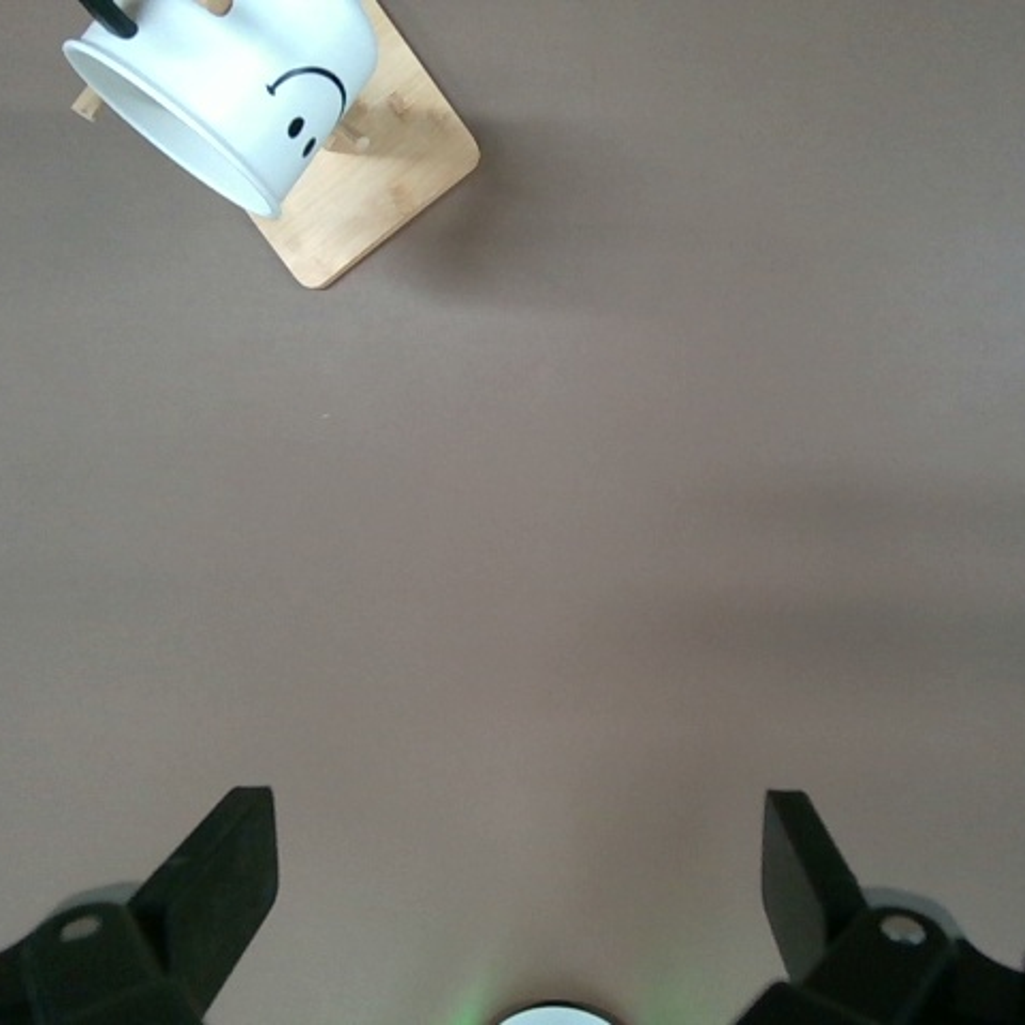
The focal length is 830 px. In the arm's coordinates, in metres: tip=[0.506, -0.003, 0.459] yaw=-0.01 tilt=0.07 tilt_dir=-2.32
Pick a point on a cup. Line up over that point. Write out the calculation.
Cup: at (235, 97)
Going straight down, the gripper lands at: (590, 516)
Error right in the picture ≈ -0.123 m
Error up in the picture ≈ 0.202 m
Picture right, in the arm's axes = (cos(yaw), sin(yaw)) = (cos(-0.01), sin(-0.01)) = (1.000, -0.010)
Picture up, in the arm's axes = (-sin(yaw), cos(yaw)) = (0.010, 1.000)
Move = error right * picture right + error up * picture up = -0.123 * (1.000, -0.010) + 0.202 * (0.010, 1.000) = (-0.121, 0.203) m
Target = tip + move = (0.506, -0.003) + (-0.121, 0.203) = (0.385, 0.200) m
Length of the move = sqrt((-0.121)^2 + 0.203^2) = 0.236 m
Already lined up (within 0.02 m)? 0.236 >= 0.02, so no
